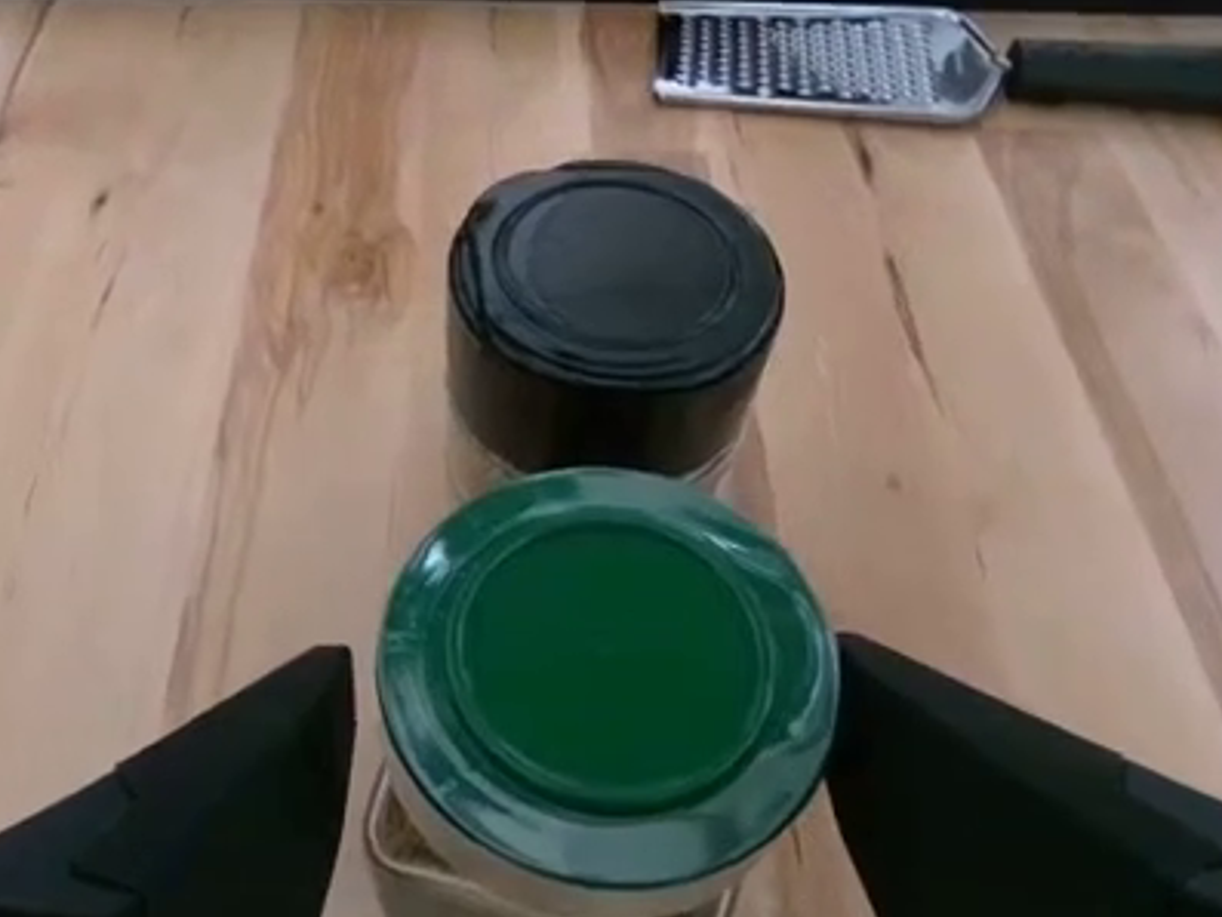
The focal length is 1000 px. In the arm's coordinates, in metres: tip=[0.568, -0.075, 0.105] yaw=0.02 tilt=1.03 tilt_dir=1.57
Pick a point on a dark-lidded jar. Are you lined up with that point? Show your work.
Dark-lidded jar: at (614, 309)
Where the gripper would land, going straight down: (586, 694)
Gap right in the picture ~ 0.005 m
Gap up in the picture ~ 0.046 m
Picture right, in the arm's axes = (cos(yaw), sin(yaw)) = (cos(0.02), sin(0.02)) = (1.000, 0.020)
Picture up, in the arm's axes = (-sin(yaw), cos(yaw)) = (-0.020, 1.000)
Move = gap right * picture right + gap up * picture up = 0.005 * (1.000, 0.020) + 0.046 * (-0.020, 1.000) = (0.004, 0.046) m
New position = tip + move = (0.568, -0.075) + (0.004, 0.046) = (0.572, -0.029) m
Length of the move = sqrt(0.004**2 + 0.046**2) = 0.046 m
Lined up (within 0.02 m)? 0.046 >= 0.02, so no
